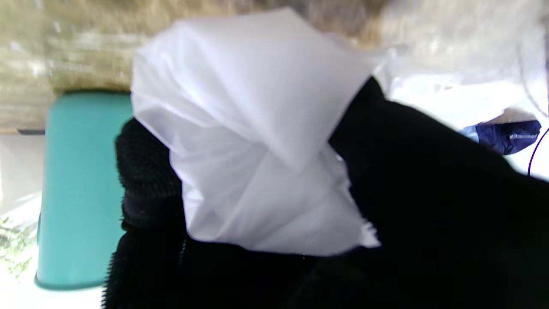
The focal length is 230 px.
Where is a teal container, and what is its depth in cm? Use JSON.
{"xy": [80, 231], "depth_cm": 16.9}
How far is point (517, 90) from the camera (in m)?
0.243
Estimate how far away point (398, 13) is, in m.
0.100
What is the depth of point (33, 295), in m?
0.426
